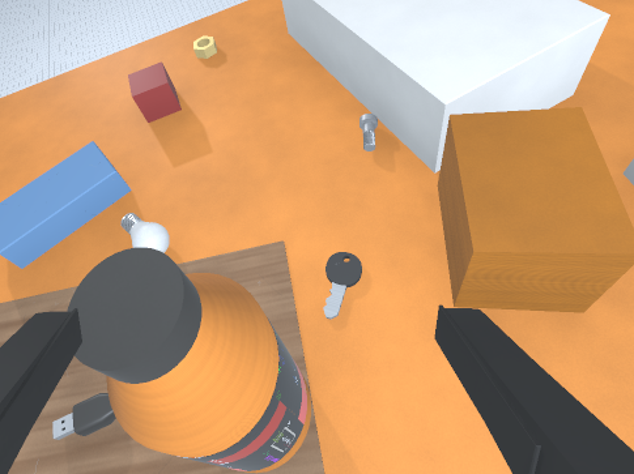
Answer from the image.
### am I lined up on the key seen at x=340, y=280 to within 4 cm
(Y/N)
N

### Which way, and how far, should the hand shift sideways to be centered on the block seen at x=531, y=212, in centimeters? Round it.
11 cm to the right to line up with the block seen at x=531, y=212.

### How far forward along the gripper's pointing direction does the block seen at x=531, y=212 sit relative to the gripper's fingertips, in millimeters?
About 87 mm along the axis.

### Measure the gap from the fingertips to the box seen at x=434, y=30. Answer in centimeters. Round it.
Around 23 cm to the box seen at x=434, y=30.

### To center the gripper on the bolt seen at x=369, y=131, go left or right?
Right, I think.

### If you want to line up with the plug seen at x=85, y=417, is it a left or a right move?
The answer is left.

